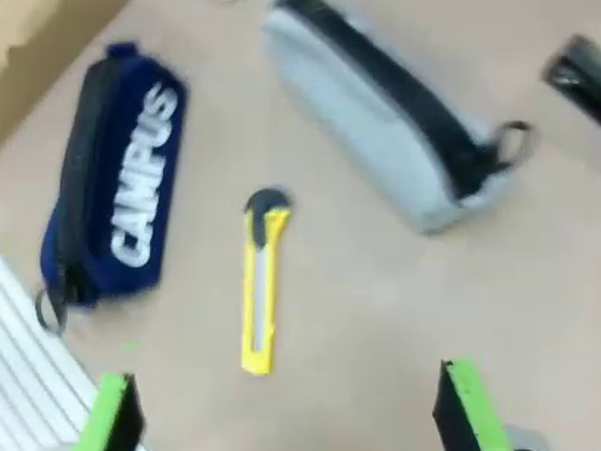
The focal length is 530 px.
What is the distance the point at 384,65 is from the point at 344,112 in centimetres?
4.9

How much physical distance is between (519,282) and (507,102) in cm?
14.7

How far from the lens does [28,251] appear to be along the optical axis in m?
0.466

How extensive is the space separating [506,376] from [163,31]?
1.414 feet

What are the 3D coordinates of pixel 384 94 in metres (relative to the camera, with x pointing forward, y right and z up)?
(0.338, 0.055, 0.084)

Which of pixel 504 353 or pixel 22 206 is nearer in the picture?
pixel 504 353

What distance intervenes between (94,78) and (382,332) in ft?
0.976

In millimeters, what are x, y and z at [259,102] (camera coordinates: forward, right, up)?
(452, -34, 106)

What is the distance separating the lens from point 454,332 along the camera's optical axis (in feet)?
1.262

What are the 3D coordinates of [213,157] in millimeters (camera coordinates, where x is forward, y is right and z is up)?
(448, -73, 58)

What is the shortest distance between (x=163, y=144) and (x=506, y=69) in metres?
0.298

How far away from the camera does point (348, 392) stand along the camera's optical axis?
38.9 cm

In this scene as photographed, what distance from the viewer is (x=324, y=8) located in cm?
36.7

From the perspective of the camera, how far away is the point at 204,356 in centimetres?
41.4

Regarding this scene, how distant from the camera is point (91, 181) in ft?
1.223

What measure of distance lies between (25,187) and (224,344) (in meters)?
0.259

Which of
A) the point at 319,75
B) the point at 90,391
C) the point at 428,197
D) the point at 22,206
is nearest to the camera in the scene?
the point at 428,197

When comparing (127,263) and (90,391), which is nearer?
(127,263)

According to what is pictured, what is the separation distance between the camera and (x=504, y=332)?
14.87 inches

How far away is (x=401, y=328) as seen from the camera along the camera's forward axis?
1.287ft

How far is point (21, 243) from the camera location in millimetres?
469

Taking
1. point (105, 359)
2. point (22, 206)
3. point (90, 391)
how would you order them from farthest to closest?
point (90, 391)
point (22, 206)
point (105, 359)

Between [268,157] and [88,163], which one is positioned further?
[268,157]
